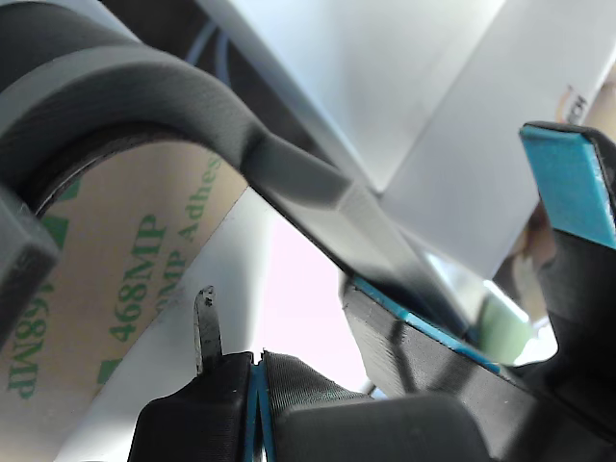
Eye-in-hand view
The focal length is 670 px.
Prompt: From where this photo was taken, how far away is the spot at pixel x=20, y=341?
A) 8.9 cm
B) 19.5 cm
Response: A)

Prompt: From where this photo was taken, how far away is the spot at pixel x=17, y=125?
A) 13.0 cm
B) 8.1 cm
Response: B)

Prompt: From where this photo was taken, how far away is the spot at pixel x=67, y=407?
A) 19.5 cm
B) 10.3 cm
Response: B)

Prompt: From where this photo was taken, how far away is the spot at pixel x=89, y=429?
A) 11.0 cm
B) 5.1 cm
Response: A)

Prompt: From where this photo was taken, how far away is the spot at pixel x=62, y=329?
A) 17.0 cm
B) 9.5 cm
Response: B)

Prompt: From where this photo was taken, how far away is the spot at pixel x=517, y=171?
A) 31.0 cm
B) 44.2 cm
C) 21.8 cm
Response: A)

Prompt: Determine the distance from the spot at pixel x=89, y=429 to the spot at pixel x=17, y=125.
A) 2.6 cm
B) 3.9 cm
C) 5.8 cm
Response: C)

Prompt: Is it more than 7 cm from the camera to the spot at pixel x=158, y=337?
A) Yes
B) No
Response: A)

